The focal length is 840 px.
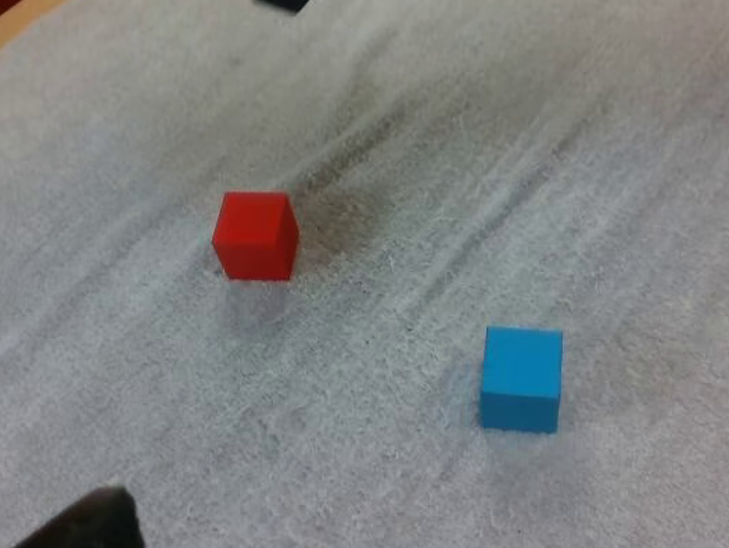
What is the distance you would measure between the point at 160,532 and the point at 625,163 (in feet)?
1.16

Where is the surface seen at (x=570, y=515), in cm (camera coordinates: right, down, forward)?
(10.1, 11.9, 41.1)

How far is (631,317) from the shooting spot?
0.47 m

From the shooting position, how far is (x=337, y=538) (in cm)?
42.6

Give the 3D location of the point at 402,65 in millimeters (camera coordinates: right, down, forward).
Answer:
(28, -154, 628)

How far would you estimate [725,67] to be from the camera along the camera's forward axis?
57.0 centimetres

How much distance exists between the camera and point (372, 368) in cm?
48.1

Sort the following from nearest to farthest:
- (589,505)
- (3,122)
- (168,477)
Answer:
(589,505), (168,477), (3,122)

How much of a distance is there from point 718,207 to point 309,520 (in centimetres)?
30.2

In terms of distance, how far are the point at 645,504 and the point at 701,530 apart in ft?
0.09

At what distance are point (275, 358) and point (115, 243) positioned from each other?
0.498 ft

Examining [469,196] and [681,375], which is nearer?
[681,375]

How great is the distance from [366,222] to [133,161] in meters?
0.18

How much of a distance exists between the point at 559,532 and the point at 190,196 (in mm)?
331

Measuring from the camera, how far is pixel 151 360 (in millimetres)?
512

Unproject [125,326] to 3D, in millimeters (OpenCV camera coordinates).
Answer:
(-146, 32, 530)

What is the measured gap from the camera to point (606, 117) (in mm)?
563

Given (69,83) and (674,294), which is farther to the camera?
(69,83)

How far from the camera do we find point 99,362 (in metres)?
0.52

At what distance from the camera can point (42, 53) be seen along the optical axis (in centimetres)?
70.8

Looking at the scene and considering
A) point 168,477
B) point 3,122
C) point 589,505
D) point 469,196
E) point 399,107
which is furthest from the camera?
point 3,122

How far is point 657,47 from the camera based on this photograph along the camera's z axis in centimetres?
59.3

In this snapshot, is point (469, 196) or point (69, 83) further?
point (69, 83)
